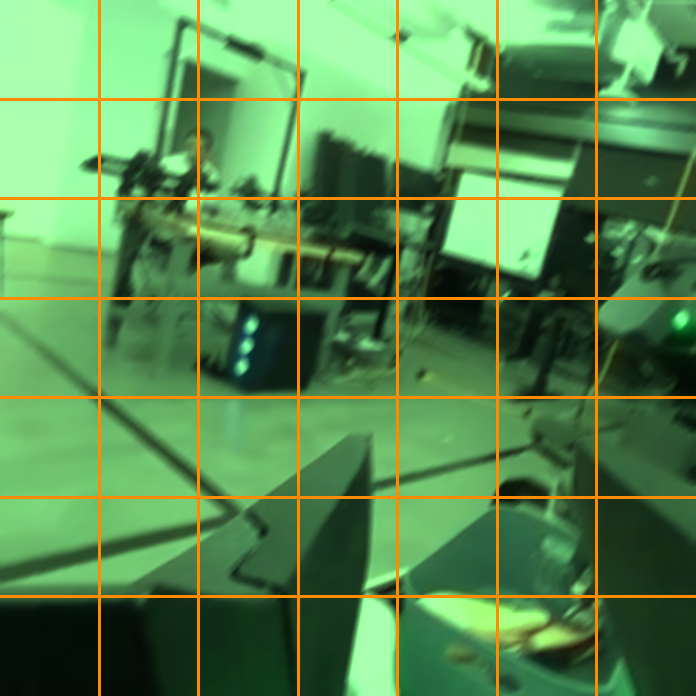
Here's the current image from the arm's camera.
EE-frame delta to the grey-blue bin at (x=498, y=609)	0.045 metres right / 0.258 metres down / 0.250 metres forward
